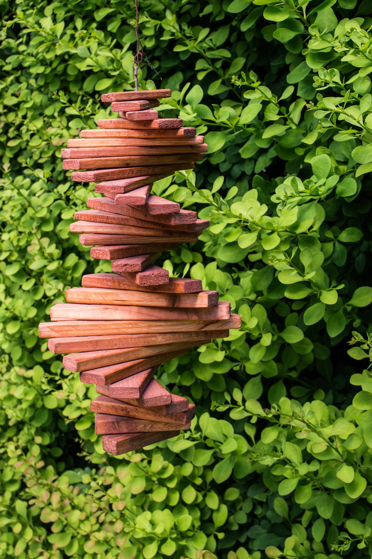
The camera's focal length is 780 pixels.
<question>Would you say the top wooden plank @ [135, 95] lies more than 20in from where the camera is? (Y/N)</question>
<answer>Y</answer>
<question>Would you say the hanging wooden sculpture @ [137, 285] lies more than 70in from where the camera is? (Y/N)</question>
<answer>N</answer>
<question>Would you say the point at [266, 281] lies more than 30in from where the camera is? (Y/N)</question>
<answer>Y</answer>
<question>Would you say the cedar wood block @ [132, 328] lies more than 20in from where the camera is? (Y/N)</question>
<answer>Y</answer>
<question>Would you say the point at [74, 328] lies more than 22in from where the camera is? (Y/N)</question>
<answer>Y</answer>
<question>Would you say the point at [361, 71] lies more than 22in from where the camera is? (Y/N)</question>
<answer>Y</answer>
